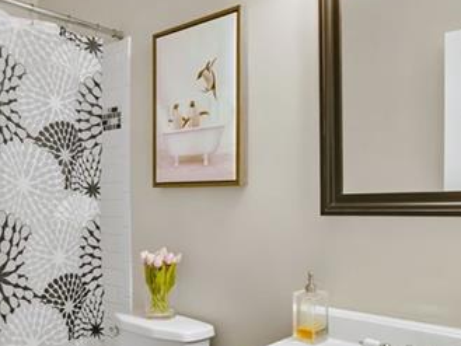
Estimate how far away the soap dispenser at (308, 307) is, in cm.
145.5
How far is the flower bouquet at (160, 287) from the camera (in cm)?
182.7
